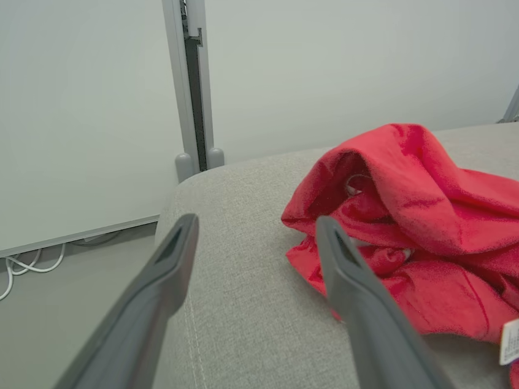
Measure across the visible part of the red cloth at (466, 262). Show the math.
True size ≈ 10.5 cm
Opposite edges: (426, 333), (513, 181)
Size in the image = √((513 - 426)² + (333 - 181)²) = 175 px
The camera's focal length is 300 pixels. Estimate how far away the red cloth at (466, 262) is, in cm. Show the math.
Depth = focal length · true size / size in the image = 300 · 10.5 / 175 = 18.0 cm
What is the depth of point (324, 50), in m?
0.69
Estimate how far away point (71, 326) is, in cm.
61.8
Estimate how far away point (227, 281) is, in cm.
26.9
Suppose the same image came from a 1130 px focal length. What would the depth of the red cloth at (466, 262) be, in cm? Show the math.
Depth = focal length · true size / size in the image = 1130 · 10.5 / 175 = 67.8 cm
